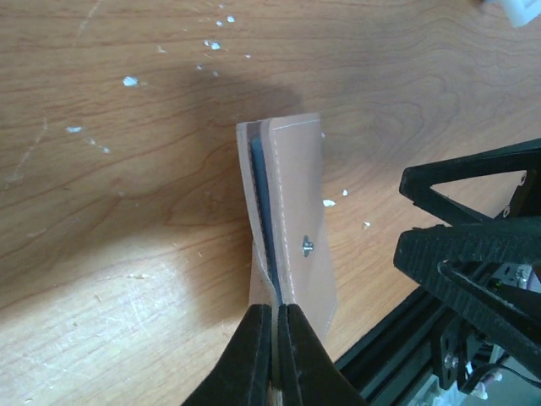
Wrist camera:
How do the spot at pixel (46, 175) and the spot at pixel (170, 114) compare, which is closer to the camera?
The spot at pixel (46, 175).
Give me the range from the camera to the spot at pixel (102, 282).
12.5 cm.
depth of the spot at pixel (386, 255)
24.1 cm.
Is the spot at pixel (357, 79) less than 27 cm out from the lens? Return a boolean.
True
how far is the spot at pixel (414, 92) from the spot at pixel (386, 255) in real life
12.1 cm.
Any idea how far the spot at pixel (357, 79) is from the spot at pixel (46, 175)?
17.2 cm.
